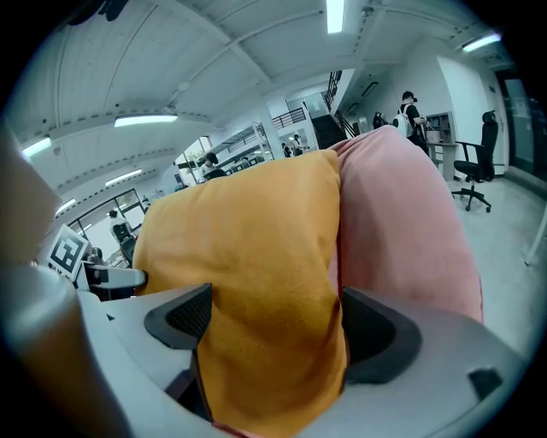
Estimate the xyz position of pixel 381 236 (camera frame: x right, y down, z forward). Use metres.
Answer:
(0.116, 0.015, 0.114)

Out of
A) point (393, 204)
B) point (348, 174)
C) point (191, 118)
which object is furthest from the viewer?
point (191, 118)

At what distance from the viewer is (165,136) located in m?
2.413

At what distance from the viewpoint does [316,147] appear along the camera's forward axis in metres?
4.116

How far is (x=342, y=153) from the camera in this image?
0.601 feet

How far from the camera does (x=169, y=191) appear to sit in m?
4.499

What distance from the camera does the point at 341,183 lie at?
17.3cm

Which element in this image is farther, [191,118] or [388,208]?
[191,118]

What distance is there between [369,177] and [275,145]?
10.357 feet

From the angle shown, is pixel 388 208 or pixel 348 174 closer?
pixel 388 208

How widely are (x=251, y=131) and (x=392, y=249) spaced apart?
326.1cm

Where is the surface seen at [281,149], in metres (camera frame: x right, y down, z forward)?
(0.187, -1.723, 2.779)

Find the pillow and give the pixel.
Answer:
[257,257]

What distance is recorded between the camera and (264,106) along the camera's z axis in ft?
7.680

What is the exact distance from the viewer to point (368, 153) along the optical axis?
14.1 centimetres

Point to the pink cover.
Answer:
(402, 231)

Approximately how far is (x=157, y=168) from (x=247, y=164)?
3.980 metres

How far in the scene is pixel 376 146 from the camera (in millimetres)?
133

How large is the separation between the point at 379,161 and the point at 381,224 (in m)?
0.080
